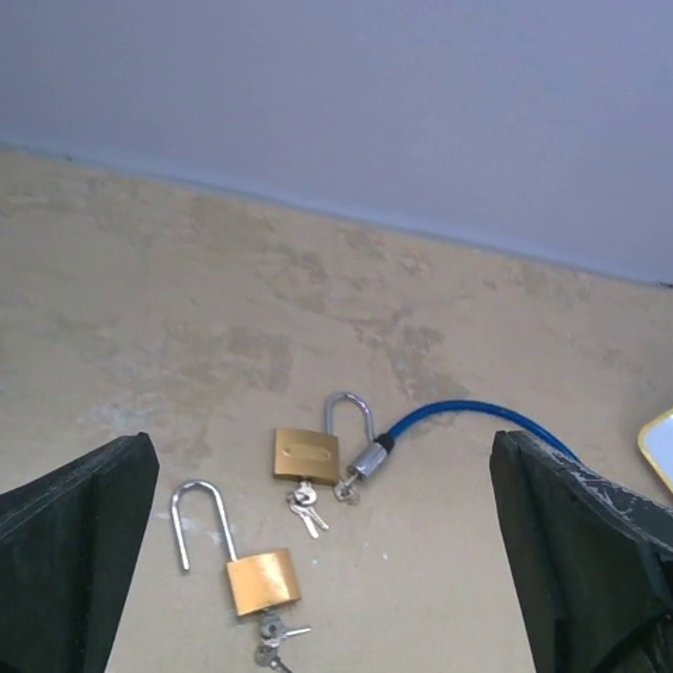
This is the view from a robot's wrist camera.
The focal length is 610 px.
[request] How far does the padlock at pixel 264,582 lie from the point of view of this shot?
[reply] around 20.4 inches
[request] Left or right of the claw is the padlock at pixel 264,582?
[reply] left
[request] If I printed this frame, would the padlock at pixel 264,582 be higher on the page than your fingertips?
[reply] no
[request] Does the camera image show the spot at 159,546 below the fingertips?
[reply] yes
